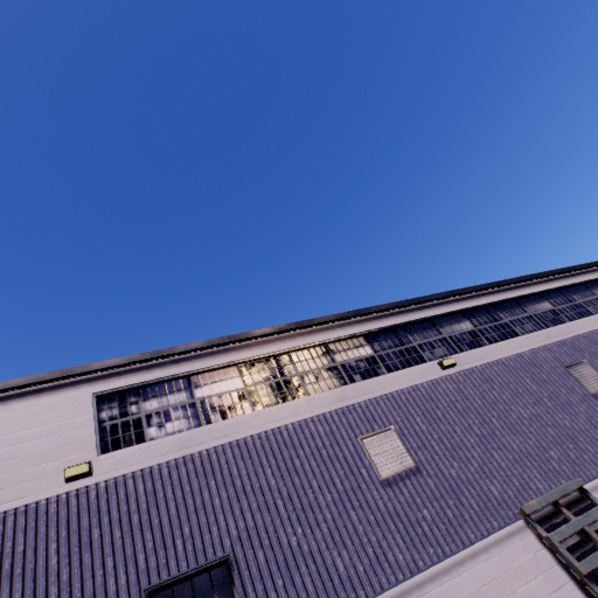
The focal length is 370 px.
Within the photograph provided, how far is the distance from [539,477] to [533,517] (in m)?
1.06

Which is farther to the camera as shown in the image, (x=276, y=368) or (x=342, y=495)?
(x=276, y=368)

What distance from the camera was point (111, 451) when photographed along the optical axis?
291 inches

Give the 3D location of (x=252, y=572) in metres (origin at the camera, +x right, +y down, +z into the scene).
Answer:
(-0.83, 4.87, 6.40)

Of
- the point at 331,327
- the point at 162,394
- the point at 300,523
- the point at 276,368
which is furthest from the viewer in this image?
the point at 331,327

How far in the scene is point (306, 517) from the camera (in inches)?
284

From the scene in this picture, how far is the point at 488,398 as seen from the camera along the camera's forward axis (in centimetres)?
1031

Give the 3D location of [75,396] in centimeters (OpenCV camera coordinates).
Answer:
(-498, 221, 789)

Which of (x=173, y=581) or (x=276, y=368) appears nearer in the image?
(x=173, y=581)

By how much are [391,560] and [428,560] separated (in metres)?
0.73

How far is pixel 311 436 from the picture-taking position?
8454 millimetres

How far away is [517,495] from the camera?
853 cm

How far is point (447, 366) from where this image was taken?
10.7 m

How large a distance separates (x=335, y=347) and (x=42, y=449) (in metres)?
7.31

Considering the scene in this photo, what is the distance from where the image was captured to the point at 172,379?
8.82 meters

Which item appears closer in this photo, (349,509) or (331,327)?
(349,509)

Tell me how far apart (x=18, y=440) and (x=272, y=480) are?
5188 millimetres

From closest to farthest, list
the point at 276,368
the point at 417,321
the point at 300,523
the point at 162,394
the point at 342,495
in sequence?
the point at 300,523
the point at 342,495
the point at 162,394
the point at 276,368
the point at 417,321

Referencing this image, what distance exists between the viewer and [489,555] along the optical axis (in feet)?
24.6

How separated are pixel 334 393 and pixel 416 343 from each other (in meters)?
3.44

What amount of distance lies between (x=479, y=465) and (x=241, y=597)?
5932 mm

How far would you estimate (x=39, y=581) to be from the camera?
18.5 feet

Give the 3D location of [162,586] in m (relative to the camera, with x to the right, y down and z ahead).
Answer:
(-2.34, 4.96, 6.08)
